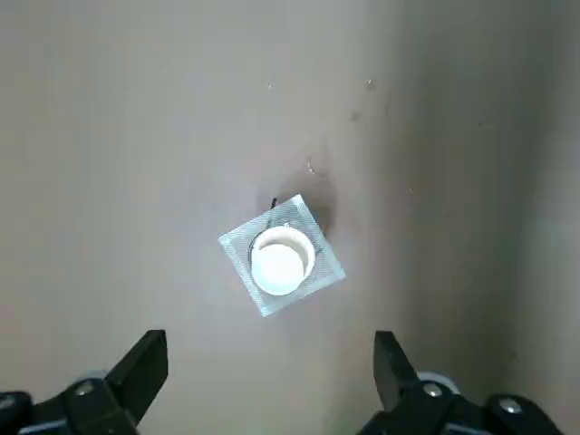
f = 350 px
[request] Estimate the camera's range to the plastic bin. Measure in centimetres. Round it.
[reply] plastic bin not visible
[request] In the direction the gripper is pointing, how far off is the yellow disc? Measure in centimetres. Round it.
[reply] not in the image
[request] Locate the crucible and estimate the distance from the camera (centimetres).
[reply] (280, 261), 45cm
